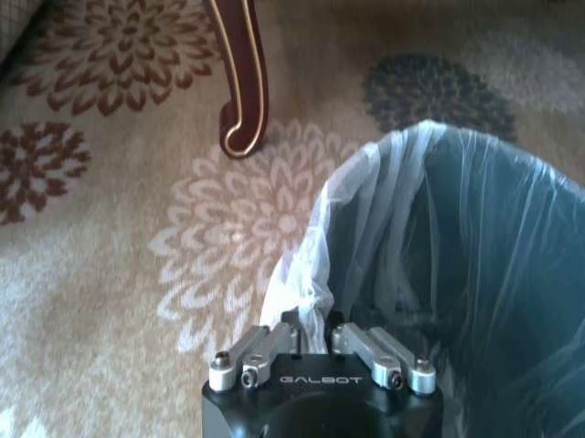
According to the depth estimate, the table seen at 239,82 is 539 mm from the camera.
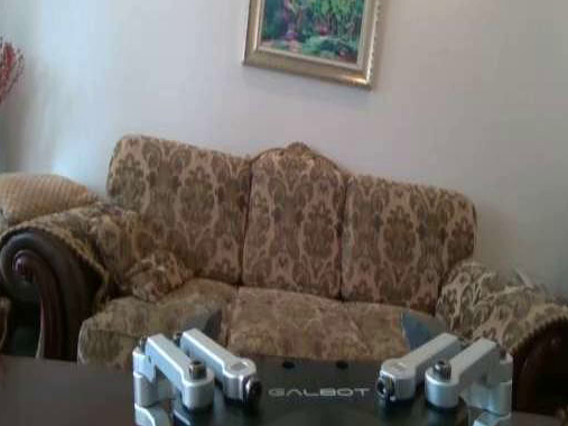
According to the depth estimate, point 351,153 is 2259 mm from the camera.
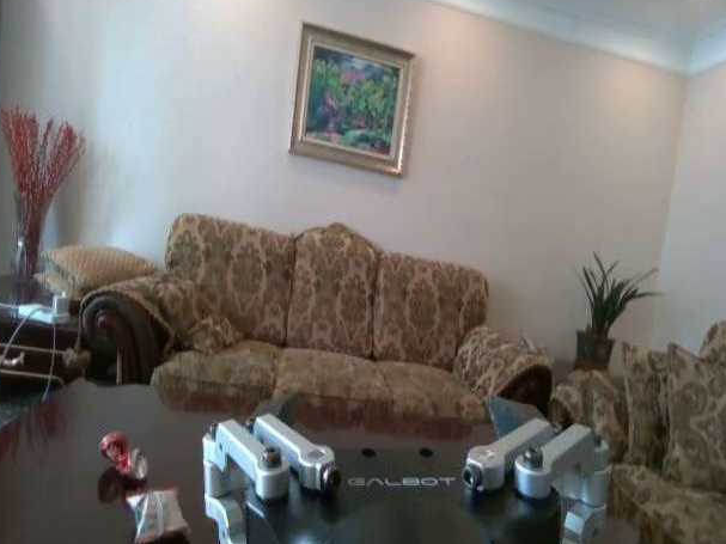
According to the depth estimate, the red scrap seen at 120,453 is 886 mm from the camera.
